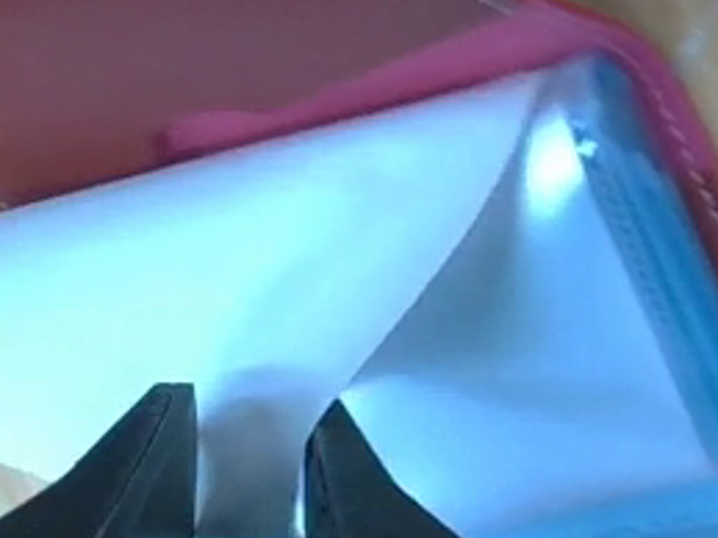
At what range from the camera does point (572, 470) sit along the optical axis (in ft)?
0.52

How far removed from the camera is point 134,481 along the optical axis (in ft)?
0.35

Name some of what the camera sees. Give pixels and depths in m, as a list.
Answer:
- white inner leaf [42, 325]: 0.155 m

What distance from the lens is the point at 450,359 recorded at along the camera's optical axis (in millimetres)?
152

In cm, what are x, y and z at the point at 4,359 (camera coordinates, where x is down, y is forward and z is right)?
(1.2, 15.6, -4.7)

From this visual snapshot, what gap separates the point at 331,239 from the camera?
143mm

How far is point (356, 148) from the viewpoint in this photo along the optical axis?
0.15 m

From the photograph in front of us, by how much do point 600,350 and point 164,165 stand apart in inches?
2.56

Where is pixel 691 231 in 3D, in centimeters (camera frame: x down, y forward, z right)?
(-0.5, 15.4, 4.2)

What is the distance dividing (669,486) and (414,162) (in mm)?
56

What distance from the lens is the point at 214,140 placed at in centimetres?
16.5

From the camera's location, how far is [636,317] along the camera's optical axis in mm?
153

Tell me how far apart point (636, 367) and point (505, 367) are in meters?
0.02

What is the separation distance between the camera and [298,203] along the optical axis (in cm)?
14.6

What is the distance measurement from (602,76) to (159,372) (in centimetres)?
6.6
